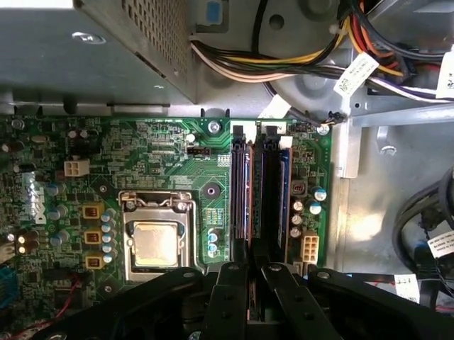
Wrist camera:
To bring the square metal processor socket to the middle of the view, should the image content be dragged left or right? Right
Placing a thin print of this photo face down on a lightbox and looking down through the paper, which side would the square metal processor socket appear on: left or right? Right
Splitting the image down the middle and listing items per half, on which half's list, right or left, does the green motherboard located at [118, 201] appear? Left
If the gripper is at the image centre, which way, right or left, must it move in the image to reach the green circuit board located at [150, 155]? Left
